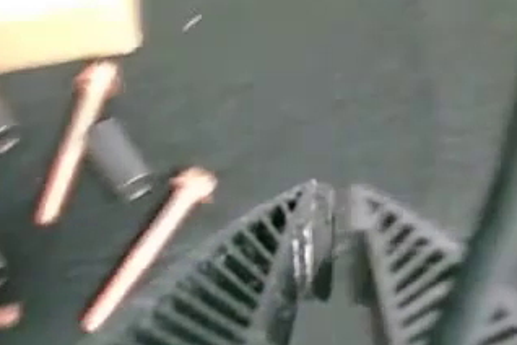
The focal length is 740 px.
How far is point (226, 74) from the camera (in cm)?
36.3
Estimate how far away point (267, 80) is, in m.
0.361
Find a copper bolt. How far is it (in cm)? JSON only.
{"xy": [192, 184], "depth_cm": 32.1}
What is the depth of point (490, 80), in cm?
36.1
